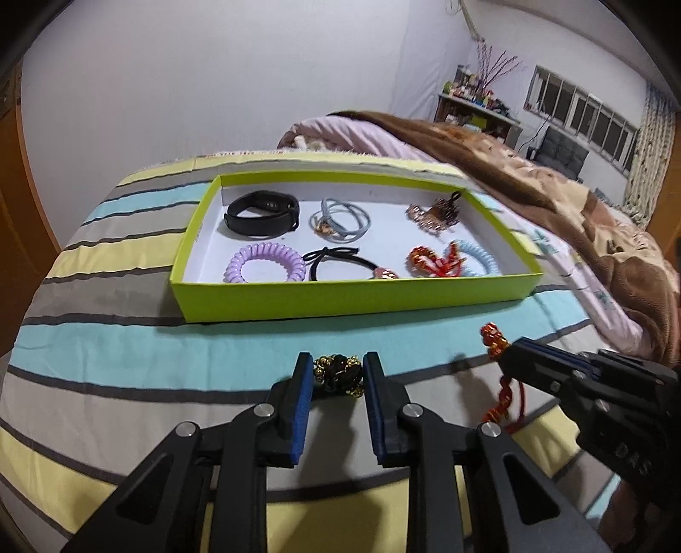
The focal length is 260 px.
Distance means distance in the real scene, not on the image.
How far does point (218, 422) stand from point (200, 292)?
0.067 m

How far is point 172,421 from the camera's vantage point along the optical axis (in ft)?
0.335

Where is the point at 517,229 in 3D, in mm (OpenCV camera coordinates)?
(248, -86, 289)

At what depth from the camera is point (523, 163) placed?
836mm

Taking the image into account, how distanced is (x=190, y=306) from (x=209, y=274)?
44 mm

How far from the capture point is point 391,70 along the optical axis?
1.257m

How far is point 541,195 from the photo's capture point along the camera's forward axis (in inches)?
20.83

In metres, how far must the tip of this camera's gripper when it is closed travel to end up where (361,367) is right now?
0.016

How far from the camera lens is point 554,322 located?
182 mm

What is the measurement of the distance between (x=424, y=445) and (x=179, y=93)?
1263mm

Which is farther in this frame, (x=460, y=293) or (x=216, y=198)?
(x=216, y=198)

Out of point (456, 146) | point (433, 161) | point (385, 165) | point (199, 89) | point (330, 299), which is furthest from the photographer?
point (199, 89)

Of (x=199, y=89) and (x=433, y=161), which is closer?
(x=433, y=161)

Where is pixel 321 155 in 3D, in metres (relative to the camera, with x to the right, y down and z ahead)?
(-0.022, -0.202, 0.351)

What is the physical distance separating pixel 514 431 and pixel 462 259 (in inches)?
5.34

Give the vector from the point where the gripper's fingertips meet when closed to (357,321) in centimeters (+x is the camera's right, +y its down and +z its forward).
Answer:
(1.3, -1.7, 3.0)

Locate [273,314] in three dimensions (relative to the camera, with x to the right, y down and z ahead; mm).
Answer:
(-36, 13, 148)

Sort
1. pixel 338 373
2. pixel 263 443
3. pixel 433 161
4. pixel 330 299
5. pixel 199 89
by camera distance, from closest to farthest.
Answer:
pixel 263 443 → pixel 338 373 → pixel 330 299 → pixel 433 161 → pixel 199 89

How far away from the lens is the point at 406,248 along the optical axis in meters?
0.217

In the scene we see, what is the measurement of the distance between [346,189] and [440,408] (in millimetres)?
217

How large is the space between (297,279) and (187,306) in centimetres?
7.3

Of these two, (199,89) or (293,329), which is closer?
(293,329)

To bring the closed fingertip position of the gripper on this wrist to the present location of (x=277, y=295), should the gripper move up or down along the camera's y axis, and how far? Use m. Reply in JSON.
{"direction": "up", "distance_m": 0.033}

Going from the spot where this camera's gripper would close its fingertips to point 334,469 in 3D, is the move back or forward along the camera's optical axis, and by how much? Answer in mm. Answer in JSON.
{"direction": "back", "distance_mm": 29}

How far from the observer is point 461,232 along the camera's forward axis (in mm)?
254

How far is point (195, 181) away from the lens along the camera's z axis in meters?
0.271

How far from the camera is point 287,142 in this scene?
2.055ft
